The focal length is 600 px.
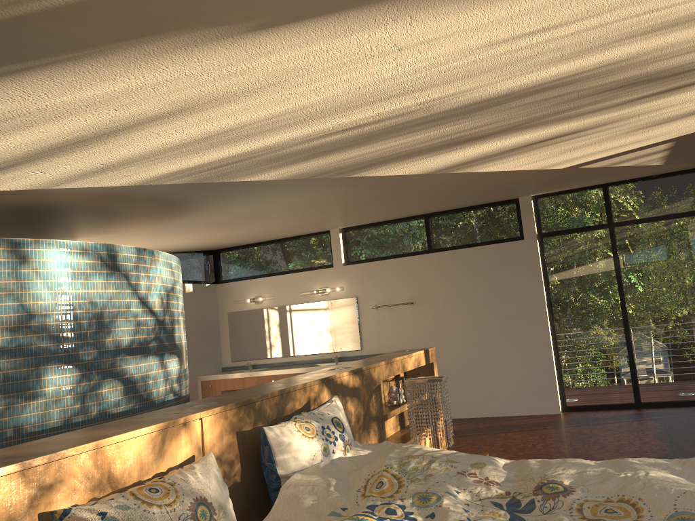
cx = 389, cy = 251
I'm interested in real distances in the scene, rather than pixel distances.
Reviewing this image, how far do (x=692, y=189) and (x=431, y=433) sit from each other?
178 inches

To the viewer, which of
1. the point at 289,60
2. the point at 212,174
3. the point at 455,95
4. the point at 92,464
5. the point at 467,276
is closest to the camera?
the point at 92,464

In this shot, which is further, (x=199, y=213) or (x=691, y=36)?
(x=199, y=213)

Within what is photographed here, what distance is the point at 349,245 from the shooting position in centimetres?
779

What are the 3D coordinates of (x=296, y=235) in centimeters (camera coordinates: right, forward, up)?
(-124, 804, 21)

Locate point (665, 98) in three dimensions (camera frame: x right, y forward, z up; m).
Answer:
(1.62, 3.52, 0.90)

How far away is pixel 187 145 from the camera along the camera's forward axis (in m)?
2.46

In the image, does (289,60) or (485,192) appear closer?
(289,60)

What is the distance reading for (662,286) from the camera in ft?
21.2

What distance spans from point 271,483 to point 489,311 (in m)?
5.00

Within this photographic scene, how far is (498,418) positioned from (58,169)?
555cm

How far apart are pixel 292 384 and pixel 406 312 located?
4.61 meters

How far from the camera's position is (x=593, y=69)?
279 cm

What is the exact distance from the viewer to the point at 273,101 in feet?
7.47

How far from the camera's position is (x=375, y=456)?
2582 mm

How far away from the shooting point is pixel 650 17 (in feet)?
7.89

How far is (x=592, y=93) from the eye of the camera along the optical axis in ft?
10.2

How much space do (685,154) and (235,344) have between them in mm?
5930

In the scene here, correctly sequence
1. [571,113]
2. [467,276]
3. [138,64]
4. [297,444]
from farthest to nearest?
1. [467,276]
2. [571,113]
3. [297,444]
4. [138,64]

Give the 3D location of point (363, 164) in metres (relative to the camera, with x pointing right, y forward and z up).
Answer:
(-0.14, 3.28, 0.48)

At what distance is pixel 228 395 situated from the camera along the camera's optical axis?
104 inches

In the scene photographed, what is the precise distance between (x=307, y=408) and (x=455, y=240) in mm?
4715
